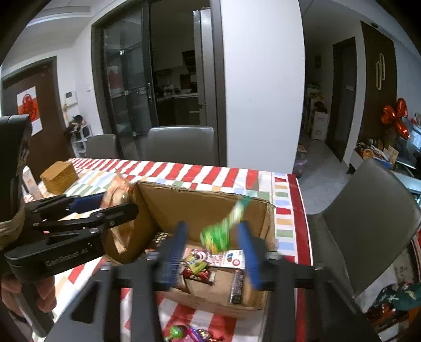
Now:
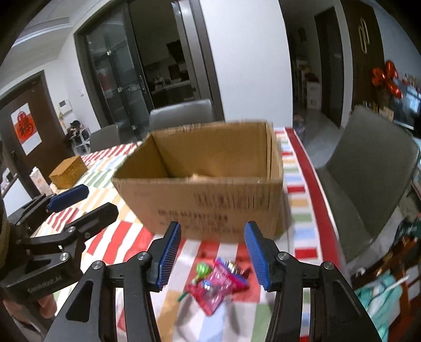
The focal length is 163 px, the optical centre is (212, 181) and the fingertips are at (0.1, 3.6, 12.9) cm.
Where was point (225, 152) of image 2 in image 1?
[218, 219]
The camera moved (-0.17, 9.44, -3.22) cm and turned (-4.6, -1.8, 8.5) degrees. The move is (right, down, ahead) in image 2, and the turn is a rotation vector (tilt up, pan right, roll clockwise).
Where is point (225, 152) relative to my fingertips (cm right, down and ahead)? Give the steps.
Match in image 1: (218, 219)
Lens distortion: small
Corrected for the turn = (218, 219) rotated by (4.6, 1.8, -8.5) degrees = (228, 204)
Disparity in y = 204 - 152 = 52 px
Pixels from centre = 204 - 181 = 23 px
Depth = (focal length * move down - pixels from centre * move ahead) / disparity = (163 * 9.44 - 23 * (-3.22)) / 52 = (1538.72 - (-74.06)) / 52 = 1612.78 / 52 = 31.0 cm
Right of the camera = (x - centre x) * depth / focal length = (225 - 212) * 31.0 / 163 = 2.5 cm
Down from the camera = (y - centre y) * depth / focal length = (152 - 181) * 31.0 / 163 = -5.5 cm
Offset = (right, down, depth) - fingertips = (2.5, -5.5, 31.0) - (0.1, 3.6, 12.9) = (2.4, -9.1, 18.1) cm
Between the fingers? no
